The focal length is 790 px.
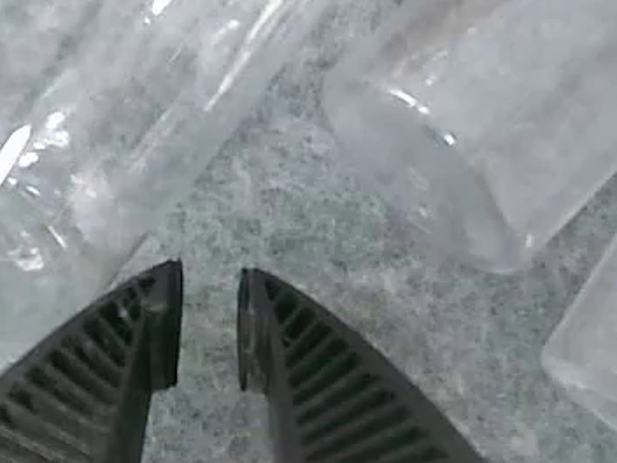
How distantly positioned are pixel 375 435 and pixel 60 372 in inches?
1.59

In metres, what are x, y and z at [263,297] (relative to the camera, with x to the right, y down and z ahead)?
(-0.007, 0.010, 0.120)

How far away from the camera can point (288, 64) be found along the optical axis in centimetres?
14.0

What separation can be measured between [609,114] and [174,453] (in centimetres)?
10.1

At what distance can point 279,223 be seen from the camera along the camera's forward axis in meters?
0.14

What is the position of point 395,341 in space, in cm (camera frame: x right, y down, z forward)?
(1.5, 2.0, 14.5)

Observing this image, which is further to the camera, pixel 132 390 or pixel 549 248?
pixel 549 248

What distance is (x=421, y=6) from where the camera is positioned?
0.14 metres

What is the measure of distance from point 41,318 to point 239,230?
3.7 cm

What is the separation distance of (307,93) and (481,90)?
33 millimetres

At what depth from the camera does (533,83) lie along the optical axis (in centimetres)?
14.8

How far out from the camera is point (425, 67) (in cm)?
14.4

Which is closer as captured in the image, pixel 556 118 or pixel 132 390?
pixel 132 390

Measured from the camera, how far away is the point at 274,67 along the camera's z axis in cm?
14.0

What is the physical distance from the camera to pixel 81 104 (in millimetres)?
134

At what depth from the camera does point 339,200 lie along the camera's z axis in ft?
0.47

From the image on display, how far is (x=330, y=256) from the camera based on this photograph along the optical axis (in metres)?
0.14

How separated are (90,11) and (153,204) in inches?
1.40

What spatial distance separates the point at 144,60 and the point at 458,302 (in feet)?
0.23

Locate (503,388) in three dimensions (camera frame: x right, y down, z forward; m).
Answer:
(0.035, 0.028, 0.149)
